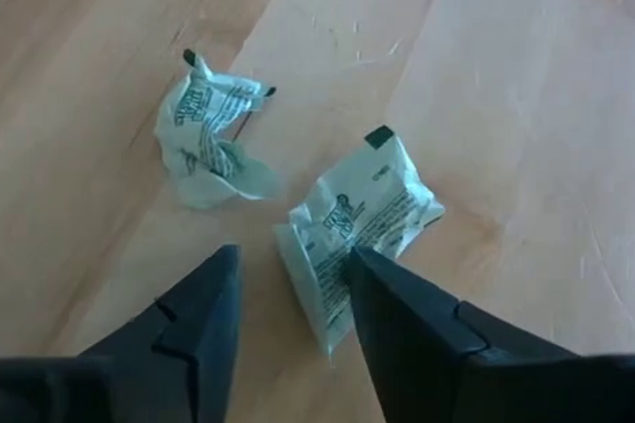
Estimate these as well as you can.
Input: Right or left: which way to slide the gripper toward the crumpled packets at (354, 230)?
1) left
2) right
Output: 2
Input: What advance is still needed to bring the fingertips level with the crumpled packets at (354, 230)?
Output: 6 mm
